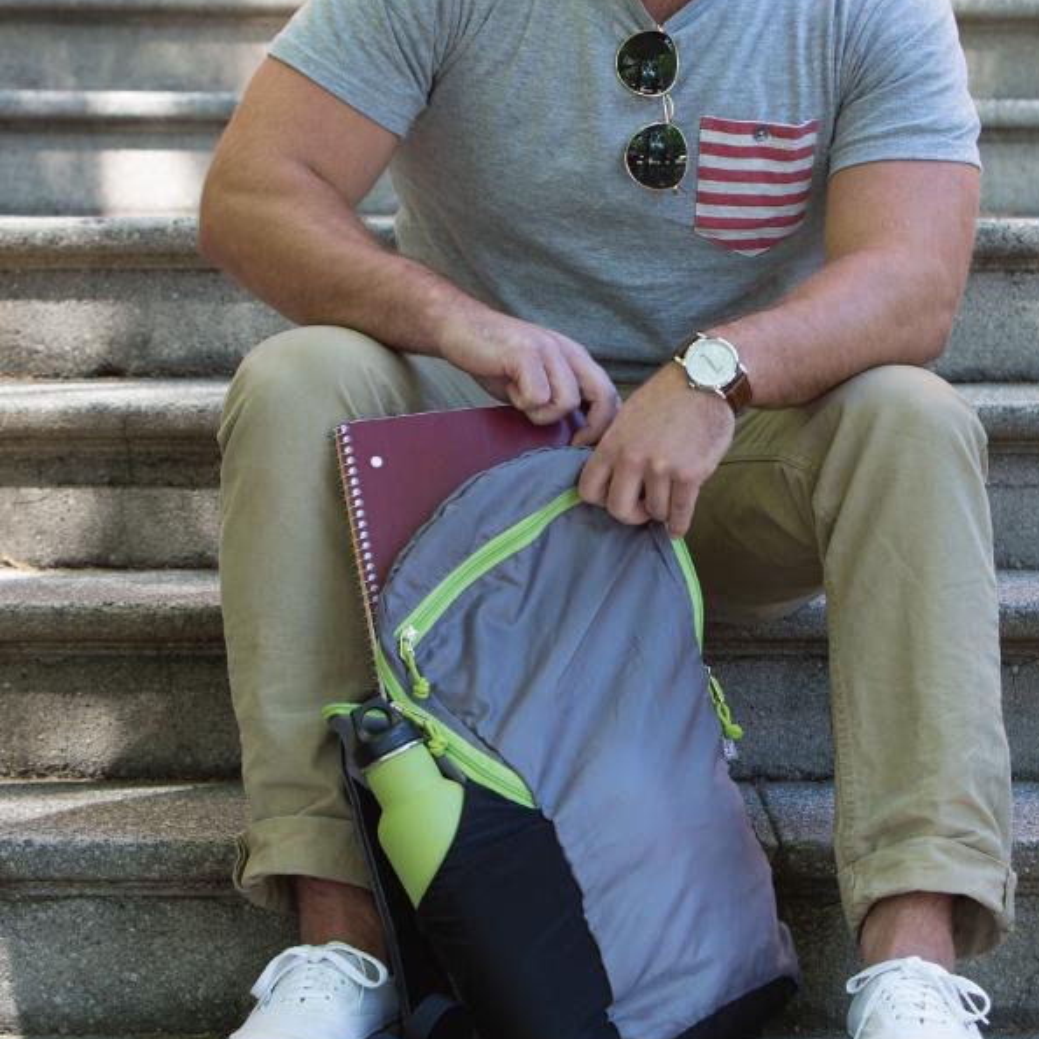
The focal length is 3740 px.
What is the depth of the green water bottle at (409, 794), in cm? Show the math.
Opposite edges: (367, 706), (417, 908)
Real size ≈ 14.9 cm
Size in the image = √((417 - 367)² + (908 - 706)²) = 208 px
Distance from the camera = focal length × real size / size in the image = 3740 × 14.9 / 208 = 267.9 cm
